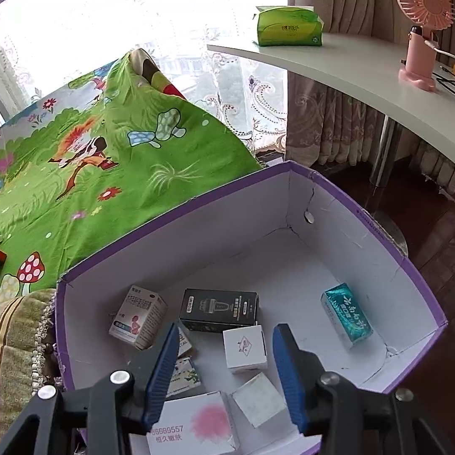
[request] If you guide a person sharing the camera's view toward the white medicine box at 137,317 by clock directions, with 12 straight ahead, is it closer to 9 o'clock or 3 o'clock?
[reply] 9 o'clock
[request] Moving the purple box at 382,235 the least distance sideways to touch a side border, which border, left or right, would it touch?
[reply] right
